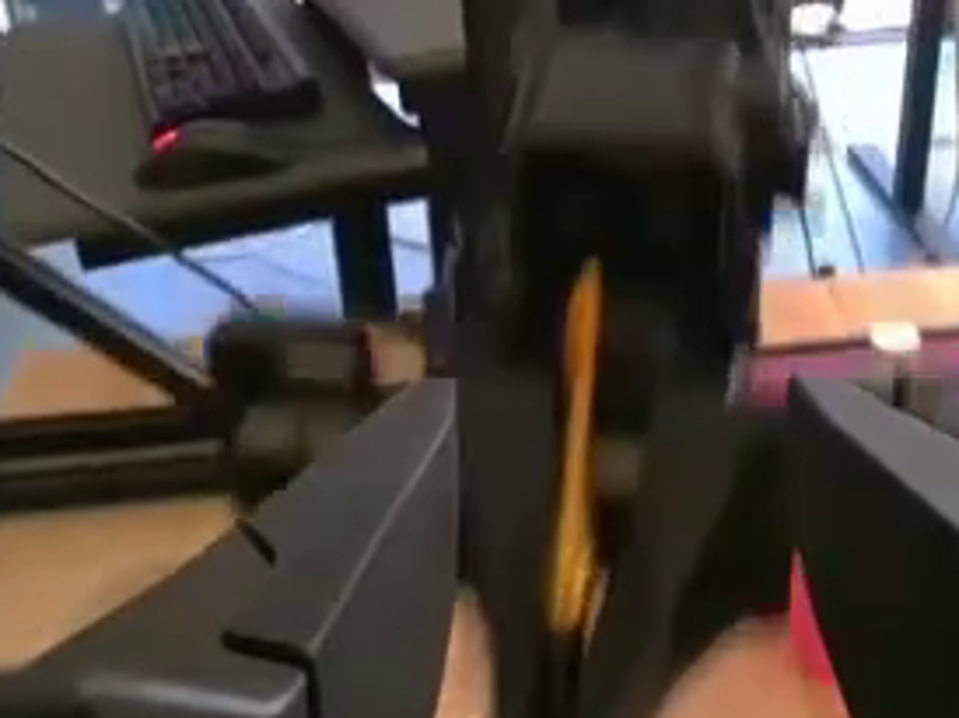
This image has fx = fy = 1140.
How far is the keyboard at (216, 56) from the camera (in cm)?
110.3
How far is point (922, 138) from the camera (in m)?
2.699
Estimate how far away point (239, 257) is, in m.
0.969
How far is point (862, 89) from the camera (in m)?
3.390
